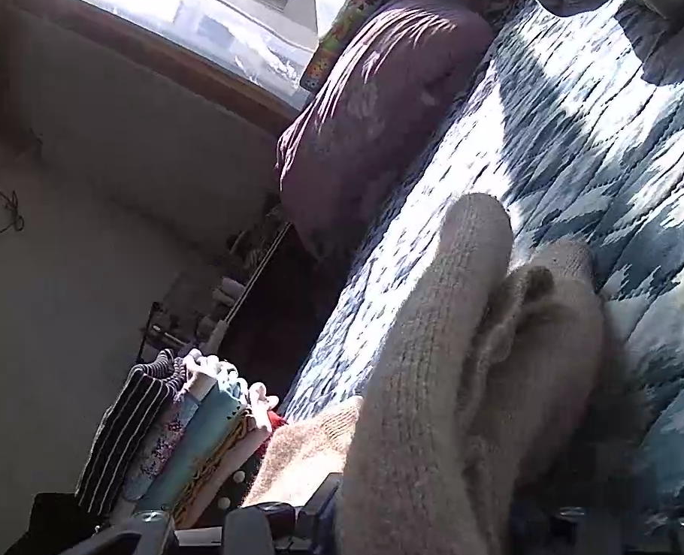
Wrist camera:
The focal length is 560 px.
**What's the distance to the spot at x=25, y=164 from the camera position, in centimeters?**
Approx. 230.6 cm.

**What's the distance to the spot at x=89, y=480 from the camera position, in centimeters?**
Approx. 52.9 cm.

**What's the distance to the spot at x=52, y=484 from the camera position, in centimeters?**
Approx. 159.4 cm.

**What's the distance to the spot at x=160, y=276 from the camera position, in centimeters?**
Approx. 227.4 cm.

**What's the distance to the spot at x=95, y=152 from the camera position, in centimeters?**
Approx. 227.6 cm.

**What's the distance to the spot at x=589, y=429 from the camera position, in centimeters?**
Approx. 16.6 cm.

